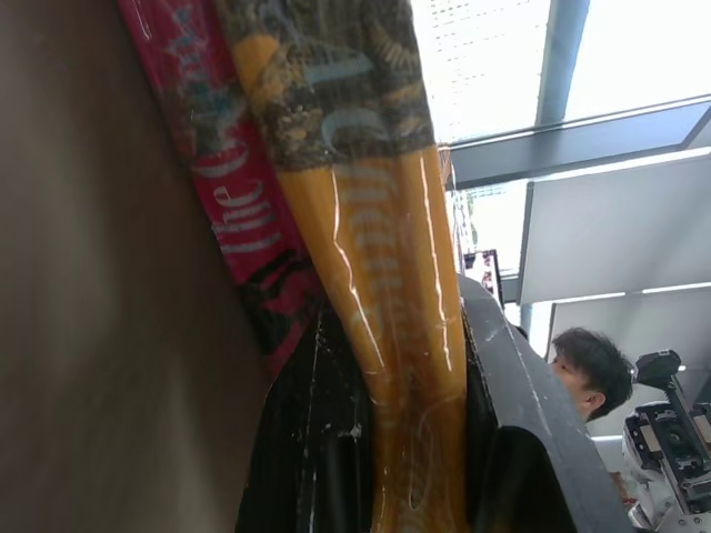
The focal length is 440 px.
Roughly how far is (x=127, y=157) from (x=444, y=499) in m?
0.083

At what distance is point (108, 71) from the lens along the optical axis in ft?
0.273

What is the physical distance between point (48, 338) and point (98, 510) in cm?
2.9

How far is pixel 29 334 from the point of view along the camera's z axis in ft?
0.207

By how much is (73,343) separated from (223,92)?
5.2 centimetres

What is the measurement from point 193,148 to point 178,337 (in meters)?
0.039

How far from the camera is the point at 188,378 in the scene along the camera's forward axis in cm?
9.2

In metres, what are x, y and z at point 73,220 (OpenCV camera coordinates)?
(-0.047, -0.008, 0.073)

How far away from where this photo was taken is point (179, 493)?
86 millimetres

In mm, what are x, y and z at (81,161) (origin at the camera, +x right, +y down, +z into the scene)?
(-48, -19, 76)

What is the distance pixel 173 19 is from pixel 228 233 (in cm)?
4.3

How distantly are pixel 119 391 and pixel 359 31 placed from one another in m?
0.069

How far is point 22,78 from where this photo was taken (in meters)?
0.068

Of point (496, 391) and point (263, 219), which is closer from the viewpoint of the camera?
point (496, 391)

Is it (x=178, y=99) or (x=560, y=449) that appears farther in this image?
(x=178, y=99)

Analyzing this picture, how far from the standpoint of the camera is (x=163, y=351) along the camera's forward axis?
0.086 m

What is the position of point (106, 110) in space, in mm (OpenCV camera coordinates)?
(-47, -30, 82)

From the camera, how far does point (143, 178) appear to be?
8.8cm

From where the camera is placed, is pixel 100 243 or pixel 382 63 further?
pixel 100 243

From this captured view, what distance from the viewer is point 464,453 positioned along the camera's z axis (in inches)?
2.52

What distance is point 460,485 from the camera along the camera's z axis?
6.5cm
